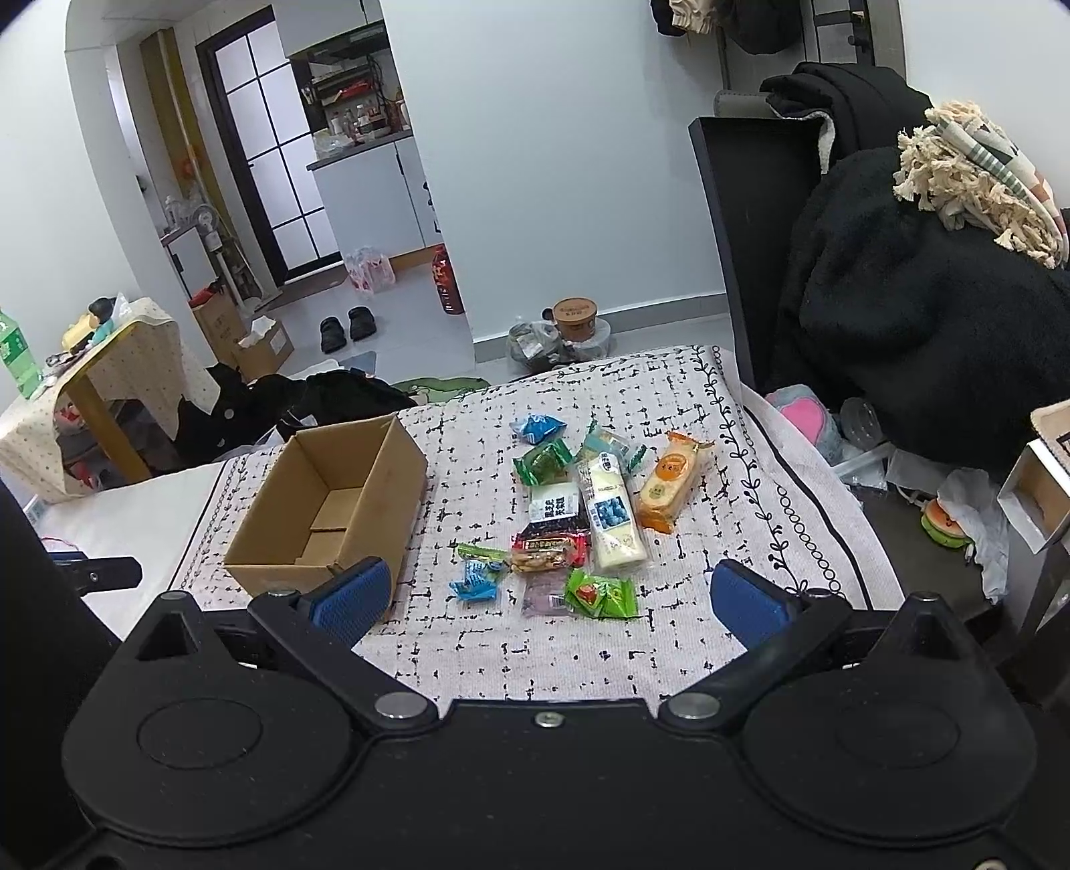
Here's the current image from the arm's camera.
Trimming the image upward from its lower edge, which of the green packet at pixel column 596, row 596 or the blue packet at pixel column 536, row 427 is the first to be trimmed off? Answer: The green packet.
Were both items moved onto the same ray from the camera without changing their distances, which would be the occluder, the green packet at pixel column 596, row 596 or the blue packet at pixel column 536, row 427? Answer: The green packet.
